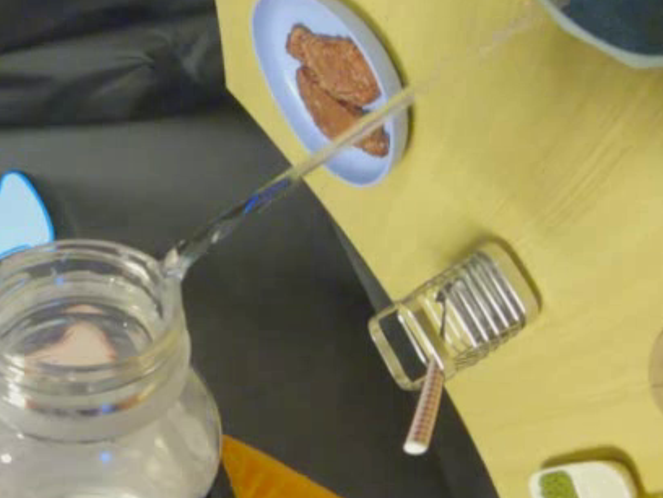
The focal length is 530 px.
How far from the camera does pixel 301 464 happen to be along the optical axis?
0.634 m

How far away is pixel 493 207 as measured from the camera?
0.368m

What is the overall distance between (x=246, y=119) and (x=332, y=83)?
399 mm

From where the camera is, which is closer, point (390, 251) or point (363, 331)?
point (390, 251)

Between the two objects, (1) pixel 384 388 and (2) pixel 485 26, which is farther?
(1) pixel 384 388

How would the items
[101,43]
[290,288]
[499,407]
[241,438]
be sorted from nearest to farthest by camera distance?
[499,407], [241,438], [290,288], [101,43]

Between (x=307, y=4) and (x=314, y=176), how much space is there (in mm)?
270

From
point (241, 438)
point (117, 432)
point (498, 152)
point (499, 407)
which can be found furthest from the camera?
point (241, 438)

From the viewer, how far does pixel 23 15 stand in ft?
2.465

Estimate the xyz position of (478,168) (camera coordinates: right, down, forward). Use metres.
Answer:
(0.107, -0.060, 0.361)

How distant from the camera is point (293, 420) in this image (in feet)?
2.150

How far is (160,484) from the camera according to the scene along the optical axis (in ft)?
0.315

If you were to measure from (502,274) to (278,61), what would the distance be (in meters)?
0.319

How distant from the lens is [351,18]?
0.362 metres

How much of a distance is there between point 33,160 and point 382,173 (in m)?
0.640

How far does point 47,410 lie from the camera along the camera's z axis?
0.257 ft

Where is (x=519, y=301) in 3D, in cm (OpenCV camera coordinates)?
(13.2, 3.9, 34.7)

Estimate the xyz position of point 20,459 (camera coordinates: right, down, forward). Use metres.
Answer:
(-0.055, 0.049, 0.083)

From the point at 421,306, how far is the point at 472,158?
0.117m

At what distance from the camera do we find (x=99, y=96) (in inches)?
32.83

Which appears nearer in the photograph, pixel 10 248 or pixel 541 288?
pixel 541 288

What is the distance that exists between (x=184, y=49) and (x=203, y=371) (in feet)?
2.055

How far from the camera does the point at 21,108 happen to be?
2.647 feet
